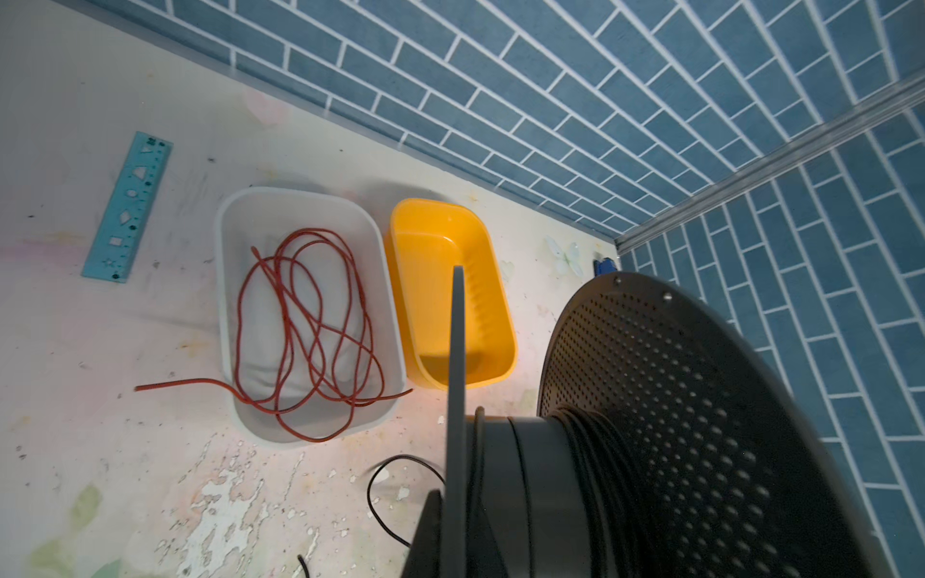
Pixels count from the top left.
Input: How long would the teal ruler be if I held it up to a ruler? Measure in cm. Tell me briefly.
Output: 15.8 cm end to end.
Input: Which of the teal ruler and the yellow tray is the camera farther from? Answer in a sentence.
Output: The yellow tray sits farther back.
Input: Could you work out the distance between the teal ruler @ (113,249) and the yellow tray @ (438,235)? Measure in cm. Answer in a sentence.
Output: I get 37.0 cm.
